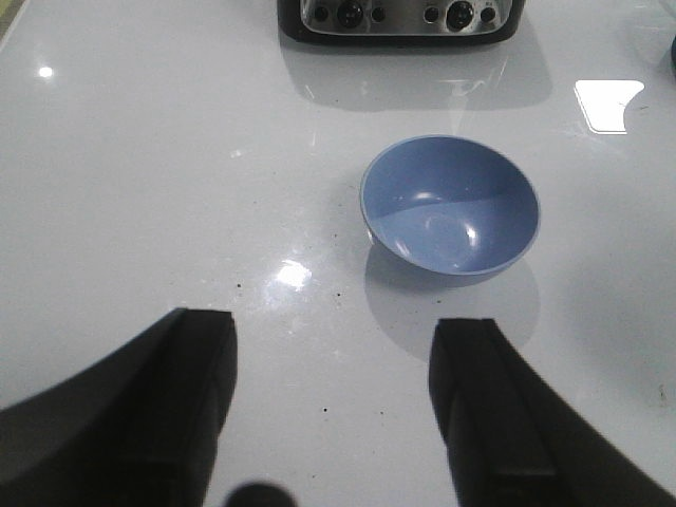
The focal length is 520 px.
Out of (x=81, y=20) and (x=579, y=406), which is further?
(x=81, y=20)

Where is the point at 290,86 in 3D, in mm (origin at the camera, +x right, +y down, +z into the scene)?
(-51, -152, 547)

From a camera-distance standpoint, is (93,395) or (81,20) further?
(81,20)

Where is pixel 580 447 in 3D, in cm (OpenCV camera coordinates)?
(3.5, 3.1, 7.5)

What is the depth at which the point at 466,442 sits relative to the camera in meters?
0.09

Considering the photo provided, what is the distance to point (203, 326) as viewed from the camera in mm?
106

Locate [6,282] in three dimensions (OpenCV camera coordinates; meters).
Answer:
(-0.256, 0.041, 0.403)

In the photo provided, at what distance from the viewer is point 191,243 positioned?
0.43m

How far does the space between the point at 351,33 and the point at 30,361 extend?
0.42m

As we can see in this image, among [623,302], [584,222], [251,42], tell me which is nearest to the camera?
[623,302]

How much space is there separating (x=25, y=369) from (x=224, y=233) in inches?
6.66

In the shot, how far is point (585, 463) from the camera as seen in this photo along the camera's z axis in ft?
0.24

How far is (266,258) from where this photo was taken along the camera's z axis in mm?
421

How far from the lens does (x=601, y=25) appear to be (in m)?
0.62

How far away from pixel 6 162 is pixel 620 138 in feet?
1.90

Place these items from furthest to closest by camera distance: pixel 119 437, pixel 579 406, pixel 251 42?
1. pixel 251 42
2. pixel 579 406
3. pixel 119 437

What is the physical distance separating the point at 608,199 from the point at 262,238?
308 millimetres

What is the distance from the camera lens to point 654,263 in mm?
426

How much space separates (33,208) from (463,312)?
1.207 ft

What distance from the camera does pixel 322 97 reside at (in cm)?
53.8

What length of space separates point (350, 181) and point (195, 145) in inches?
5.99

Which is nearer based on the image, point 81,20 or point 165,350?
point 165,350

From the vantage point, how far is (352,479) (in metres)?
0.33
